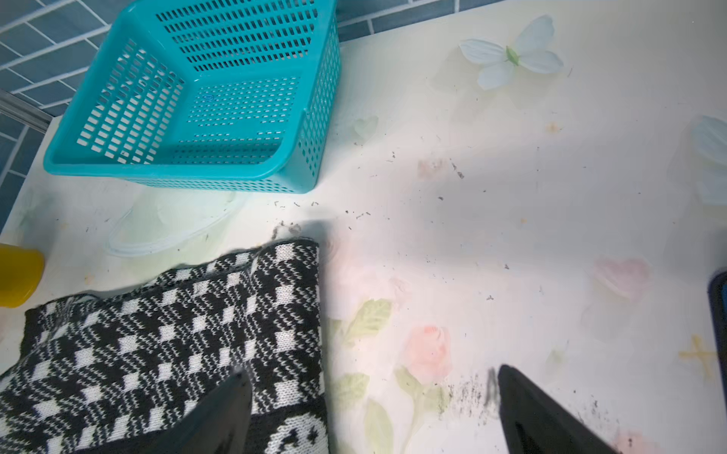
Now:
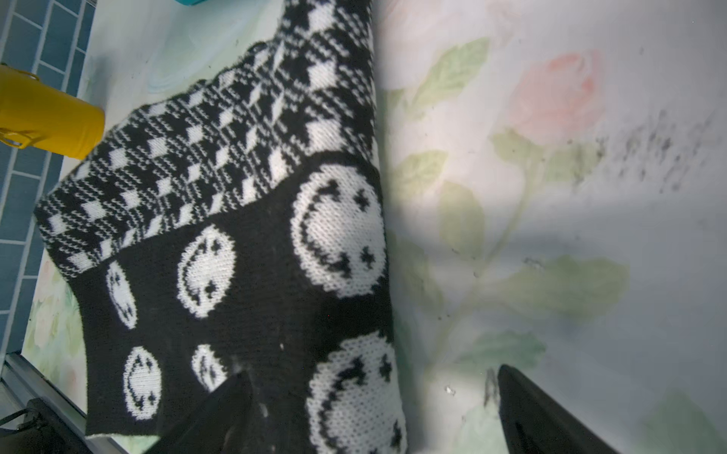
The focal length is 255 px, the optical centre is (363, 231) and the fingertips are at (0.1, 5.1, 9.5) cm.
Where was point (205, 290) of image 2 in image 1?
out of view
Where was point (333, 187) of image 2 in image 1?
[293, 436]
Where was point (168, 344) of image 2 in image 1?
out of view
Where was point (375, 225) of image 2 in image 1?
[322, 448]
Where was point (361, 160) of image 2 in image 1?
[312, 401]
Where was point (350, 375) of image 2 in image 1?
out of view
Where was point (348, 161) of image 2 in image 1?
[303, 409]
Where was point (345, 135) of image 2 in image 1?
[301, 389]
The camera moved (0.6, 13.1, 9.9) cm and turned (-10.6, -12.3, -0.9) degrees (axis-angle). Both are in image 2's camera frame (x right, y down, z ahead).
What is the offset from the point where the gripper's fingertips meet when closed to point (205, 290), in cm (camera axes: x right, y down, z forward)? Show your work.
Same point in image 1: out of view, so can't triangulate
Depth by eye ≈ 20.2 cm
Right of the camera ≈ -12.6 cm
Down from the camera ≈ 4.3 cm
Offset = (right, down, depth) − fingertips = (-12.6, 4.3, 20.2) − (0.1, 5.1, 9.5) = (-12.7, -0.8, 10.7) cm
Between the fingers? no
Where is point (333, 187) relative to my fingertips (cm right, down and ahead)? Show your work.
Same point in image 1: (293, 436)
Lens distortion: small, but non-square pixels can throw off triangulation
Depth by eye ≈ 13.5 cm
Right of the camera = (x − centre x) × depth ÷ focal length = (333 − 363) × 13.5 ÷ 255 = -1.6 cm
Down from the camera = (y − centre y) × depth ÷ focal length = (187 − 231) × 13.5 ÷ 255 = -2.3 cm
Offset = (right, down, depth) − fingertips = (-1.6, -2.3, 13.5) − (0.1, 5.1, 9.5) = (-1.7, -7.4, 4.0) cm
Between the fingers? no
